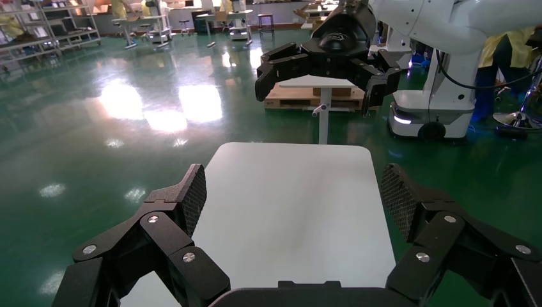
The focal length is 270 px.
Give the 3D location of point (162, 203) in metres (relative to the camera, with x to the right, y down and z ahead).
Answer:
(-0.045, 0.022, 0.119)

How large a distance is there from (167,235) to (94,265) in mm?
22

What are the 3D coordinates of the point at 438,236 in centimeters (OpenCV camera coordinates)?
(5.7, 2.8, 9.3)

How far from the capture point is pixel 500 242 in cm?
9.5

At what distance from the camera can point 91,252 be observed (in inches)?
3.63

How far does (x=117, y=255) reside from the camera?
0.096 metres

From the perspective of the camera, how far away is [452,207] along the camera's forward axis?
114 mm

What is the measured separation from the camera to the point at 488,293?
9.9 cm

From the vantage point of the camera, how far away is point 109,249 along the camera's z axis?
0.093m

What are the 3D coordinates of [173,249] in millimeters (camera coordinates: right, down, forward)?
(-30, 32, 90)

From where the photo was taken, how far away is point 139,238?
104mm

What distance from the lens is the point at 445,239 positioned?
0.092m

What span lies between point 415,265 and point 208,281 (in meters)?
0.060

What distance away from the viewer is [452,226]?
0.098 meters
